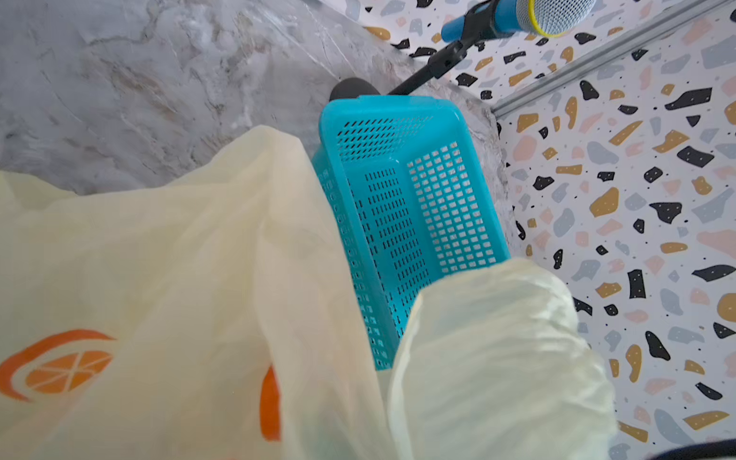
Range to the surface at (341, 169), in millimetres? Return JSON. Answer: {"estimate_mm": 271}
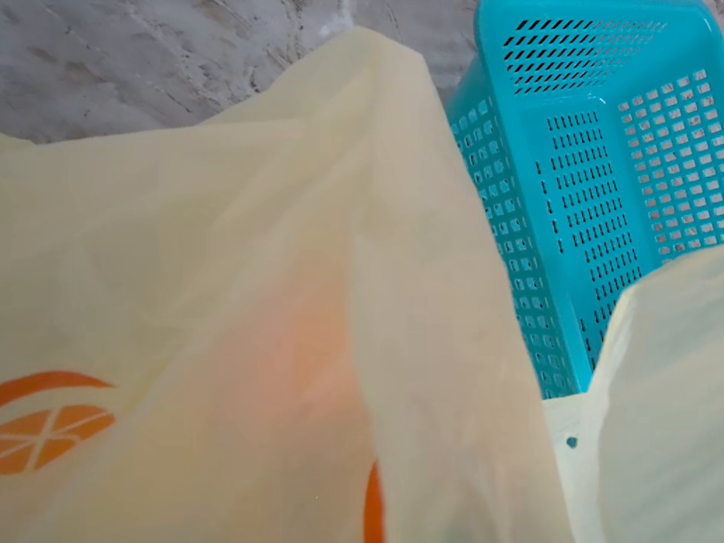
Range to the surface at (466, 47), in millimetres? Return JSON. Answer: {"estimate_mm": 365}
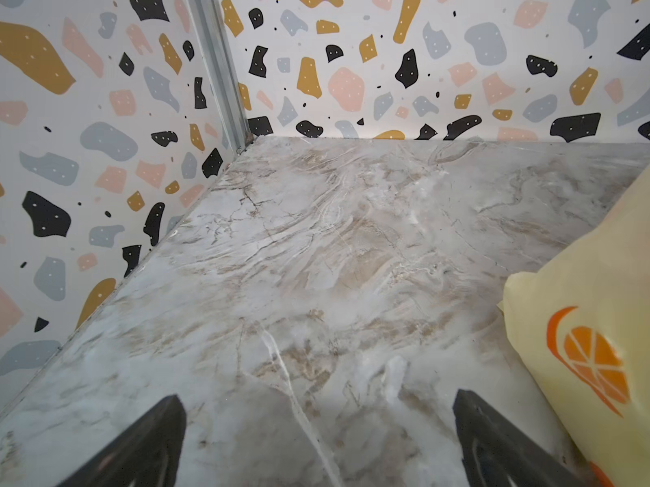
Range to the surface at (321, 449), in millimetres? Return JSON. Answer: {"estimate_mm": 149}
